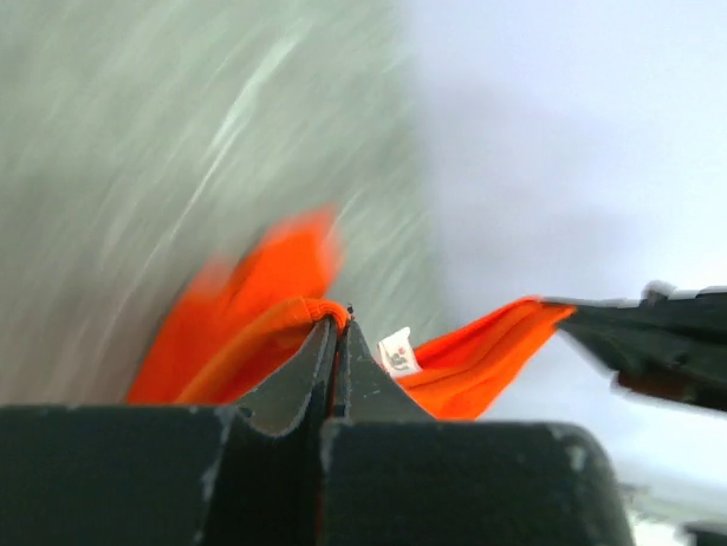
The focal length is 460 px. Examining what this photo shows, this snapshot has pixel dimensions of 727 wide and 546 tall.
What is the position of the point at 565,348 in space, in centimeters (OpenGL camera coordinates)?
(33.8, -12.5, -77.3)

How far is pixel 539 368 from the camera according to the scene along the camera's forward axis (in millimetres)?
810

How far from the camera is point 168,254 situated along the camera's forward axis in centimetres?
33.8

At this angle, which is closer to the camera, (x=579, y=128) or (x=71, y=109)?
(x=71, y=109)

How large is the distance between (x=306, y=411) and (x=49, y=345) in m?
0.265

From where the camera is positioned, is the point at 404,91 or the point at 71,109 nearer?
the point at 71,109

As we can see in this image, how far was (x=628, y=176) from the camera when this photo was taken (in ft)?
2.041

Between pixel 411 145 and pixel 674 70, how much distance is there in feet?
1.085

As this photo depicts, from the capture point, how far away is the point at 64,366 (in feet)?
0.918

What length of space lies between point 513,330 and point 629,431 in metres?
0.658

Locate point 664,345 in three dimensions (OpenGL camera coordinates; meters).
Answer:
(0.174, -0.042, -0.265)

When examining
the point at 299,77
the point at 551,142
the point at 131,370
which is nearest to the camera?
the point at 131,370

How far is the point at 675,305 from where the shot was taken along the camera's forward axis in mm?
269

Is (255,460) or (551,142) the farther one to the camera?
(551,142)

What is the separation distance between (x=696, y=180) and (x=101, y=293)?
2.210ft

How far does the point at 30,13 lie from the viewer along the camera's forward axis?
0.853ft

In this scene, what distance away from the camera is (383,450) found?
0.105 feet

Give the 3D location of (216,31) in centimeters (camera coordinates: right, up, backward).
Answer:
(-11.8, 19.5, -36.9)

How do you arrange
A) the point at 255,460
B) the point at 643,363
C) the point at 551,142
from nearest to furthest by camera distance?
the point at 255,460 → the point at 643,363 → the point at 551,142

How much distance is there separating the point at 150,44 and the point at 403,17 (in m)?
0.422

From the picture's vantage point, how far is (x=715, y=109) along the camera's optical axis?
55.0 centimetres

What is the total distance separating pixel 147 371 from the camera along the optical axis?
0.321 meters

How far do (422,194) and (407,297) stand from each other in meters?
0.158
